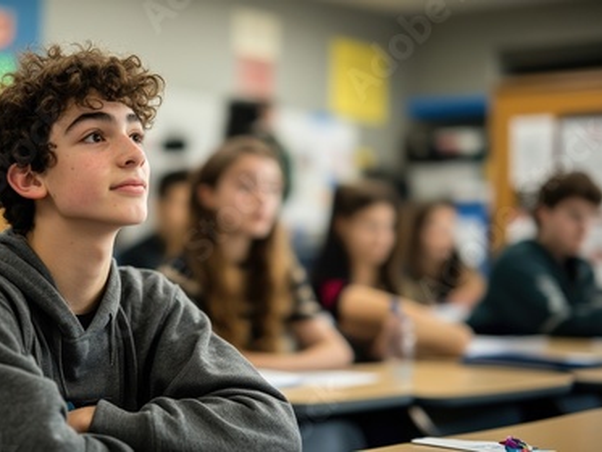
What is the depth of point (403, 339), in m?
3.52
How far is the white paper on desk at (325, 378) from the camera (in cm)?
279.1
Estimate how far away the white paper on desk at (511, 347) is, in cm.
376.8
